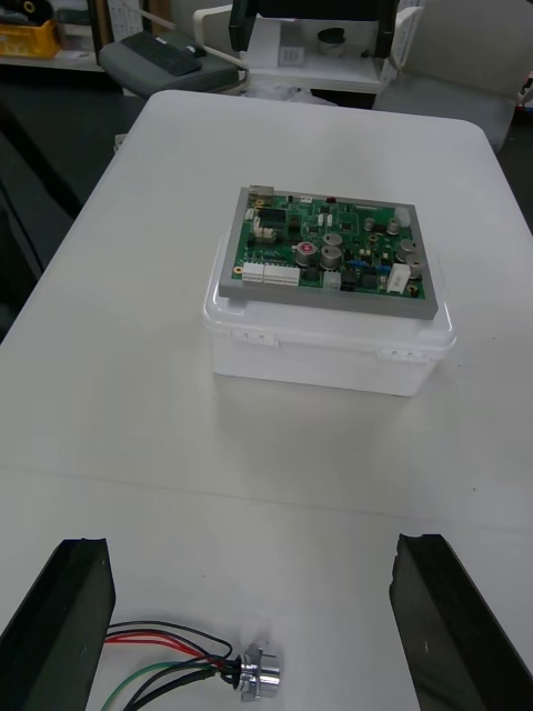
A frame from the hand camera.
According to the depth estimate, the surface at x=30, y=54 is 2236 mm from the camera.
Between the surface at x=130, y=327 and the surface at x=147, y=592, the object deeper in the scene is the surface at x=130, y=327.
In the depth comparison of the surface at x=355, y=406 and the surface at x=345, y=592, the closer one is the surface at x=345, y=592.
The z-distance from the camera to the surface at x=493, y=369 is 525 mm.
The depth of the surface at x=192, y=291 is 575 mm.
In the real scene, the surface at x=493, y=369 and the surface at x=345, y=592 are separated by 321 mm, point to point.
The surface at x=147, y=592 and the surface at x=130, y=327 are 296 mm apart.
